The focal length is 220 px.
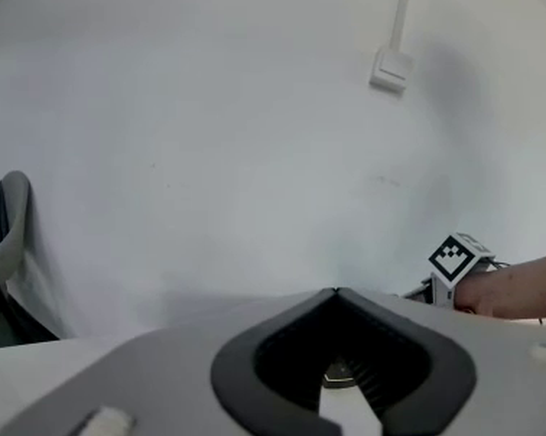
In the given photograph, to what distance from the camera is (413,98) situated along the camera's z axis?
0.408 meters

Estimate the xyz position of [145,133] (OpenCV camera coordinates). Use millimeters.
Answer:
(-343, -205, 541)

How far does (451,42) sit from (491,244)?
637 millimetres

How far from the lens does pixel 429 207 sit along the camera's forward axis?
46.4 cm

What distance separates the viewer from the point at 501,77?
327 millimetres

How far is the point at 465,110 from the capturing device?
0.384 metres

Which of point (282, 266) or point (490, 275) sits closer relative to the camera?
point (490, 275)

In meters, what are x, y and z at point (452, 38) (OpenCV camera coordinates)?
(0.463, -0.501, 0.337)

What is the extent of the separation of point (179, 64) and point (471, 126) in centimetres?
80.1

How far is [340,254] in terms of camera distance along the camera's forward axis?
0.527 metres

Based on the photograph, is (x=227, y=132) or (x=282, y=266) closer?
(x=227, y=132)

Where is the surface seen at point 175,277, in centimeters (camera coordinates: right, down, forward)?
(-27.1, 16.5, 61.6)

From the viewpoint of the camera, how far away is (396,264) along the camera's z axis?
512mm

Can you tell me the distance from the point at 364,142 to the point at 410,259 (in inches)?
13.33

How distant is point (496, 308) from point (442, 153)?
41.3cm

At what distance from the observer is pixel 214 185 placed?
0.537 meters

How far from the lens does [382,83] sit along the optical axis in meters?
0.398

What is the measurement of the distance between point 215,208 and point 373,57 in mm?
539

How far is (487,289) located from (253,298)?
1.715 ft

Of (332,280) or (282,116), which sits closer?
(282,116)

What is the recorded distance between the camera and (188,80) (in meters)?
0.492
